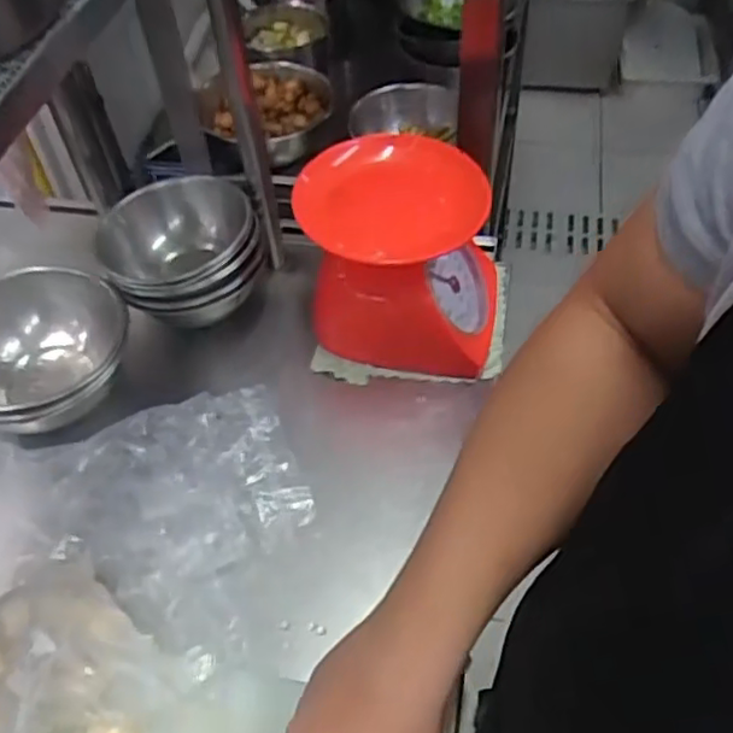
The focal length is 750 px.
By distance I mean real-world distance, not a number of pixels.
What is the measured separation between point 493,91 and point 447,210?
0.898 feet

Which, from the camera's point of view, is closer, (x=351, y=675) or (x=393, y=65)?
(x=351, y=675)

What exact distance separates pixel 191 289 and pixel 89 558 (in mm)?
257

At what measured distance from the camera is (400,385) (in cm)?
72.6

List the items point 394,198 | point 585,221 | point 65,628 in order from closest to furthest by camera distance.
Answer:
point 65,628
point 394,198
point 585,221

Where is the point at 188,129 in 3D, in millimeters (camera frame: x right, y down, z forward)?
(-251, -335, 1055)

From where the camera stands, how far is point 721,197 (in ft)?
0.98

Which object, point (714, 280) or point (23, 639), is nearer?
point (714, 280)

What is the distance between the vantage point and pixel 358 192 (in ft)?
2.17

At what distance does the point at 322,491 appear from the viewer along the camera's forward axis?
654 millimetres

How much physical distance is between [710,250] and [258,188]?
1.833ft

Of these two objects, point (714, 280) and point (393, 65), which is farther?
point (393, 65)

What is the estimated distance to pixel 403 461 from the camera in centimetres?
67.4

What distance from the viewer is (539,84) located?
8.944 ft

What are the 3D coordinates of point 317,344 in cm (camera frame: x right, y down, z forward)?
(-5.0, -2.3, 77.2)

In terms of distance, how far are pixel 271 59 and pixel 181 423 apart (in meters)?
0.59

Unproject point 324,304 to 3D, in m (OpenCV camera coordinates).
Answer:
(-0.043, -0.063, 0.763)

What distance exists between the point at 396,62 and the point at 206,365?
0.57 metres

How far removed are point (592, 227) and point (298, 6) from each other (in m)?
1.63

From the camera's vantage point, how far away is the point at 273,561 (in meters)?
0.62

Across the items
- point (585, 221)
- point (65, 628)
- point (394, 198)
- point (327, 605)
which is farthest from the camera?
point (585, 221)

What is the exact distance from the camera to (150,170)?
2252mm

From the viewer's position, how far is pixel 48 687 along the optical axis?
455mm
